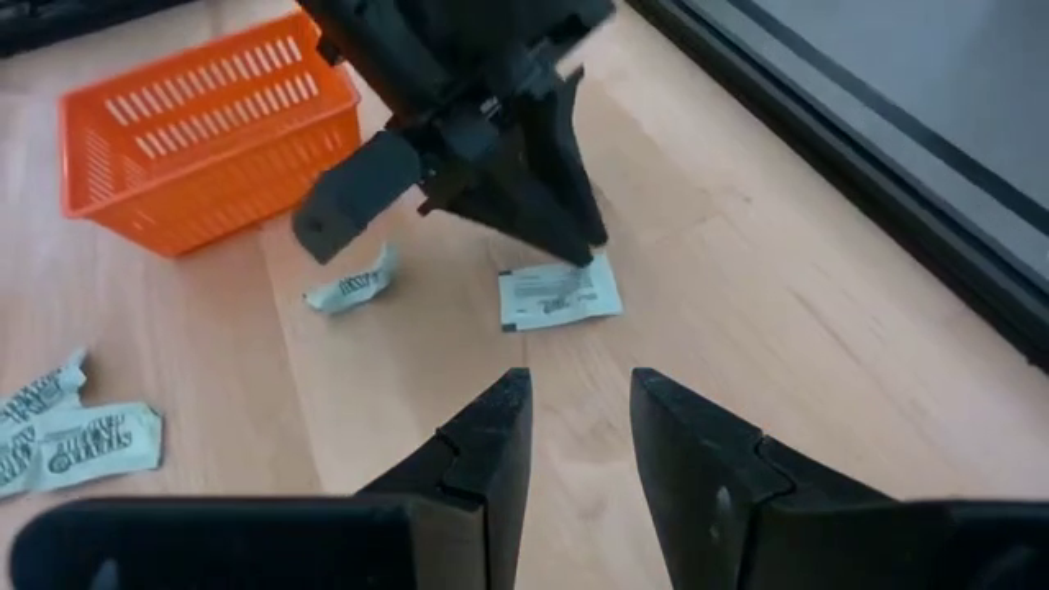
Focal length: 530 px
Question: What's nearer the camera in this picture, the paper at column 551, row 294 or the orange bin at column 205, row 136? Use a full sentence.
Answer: Depth-wise, of the paper at column 551, row 294 and the orange bin at column 205, row 136, the nearer is the paper.

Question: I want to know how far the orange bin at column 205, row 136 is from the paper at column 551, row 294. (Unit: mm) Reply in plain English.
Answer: Straight-line distance, the orange bin at column 205, row 136 to the paper at column 551, row 294: 258 millimeters.

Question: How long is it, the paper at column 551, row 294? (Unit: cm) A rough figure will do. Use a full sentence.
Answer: The longest side of the paper at column 551, row 294 is approximately 6 centimeters.

